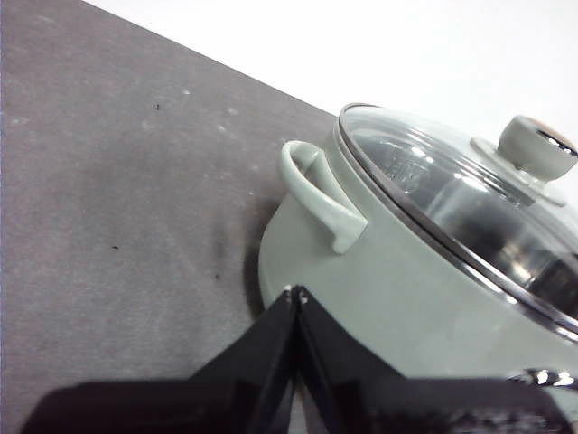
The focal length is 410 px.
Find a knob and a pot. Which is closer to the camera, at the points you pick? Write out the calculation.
Knob: pixel (538, 151), depth ~ 24.3 cm
Pot: pixel (430, 234), depth ~ 19.4 cm
Compare the depths: 19.4 < 24.3
Closer: pot
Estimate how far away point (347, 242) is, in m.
0.214
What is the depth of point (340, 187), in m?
0.226
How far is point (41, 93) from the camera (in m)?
0.381
